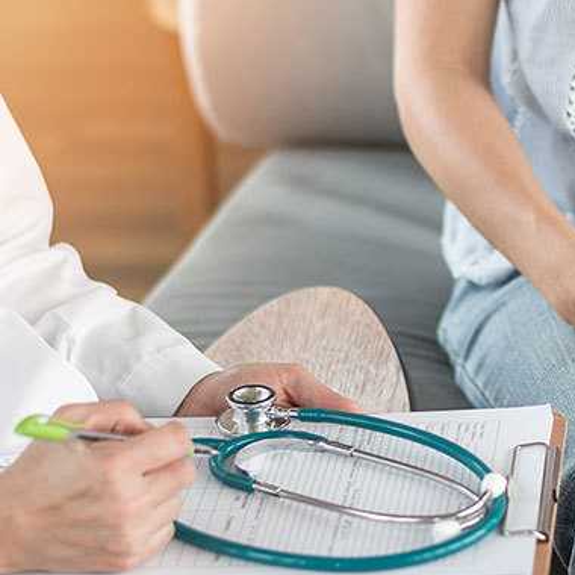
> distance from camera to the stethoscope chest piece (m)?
approx. 1.81 metres
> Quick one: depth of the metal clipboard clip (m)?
approx. 1.74 metres
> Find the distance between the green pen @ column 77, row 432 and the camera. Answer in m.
approx. 1.68 metres
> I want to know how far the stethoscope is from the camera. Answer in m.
approx. 1.83 metres
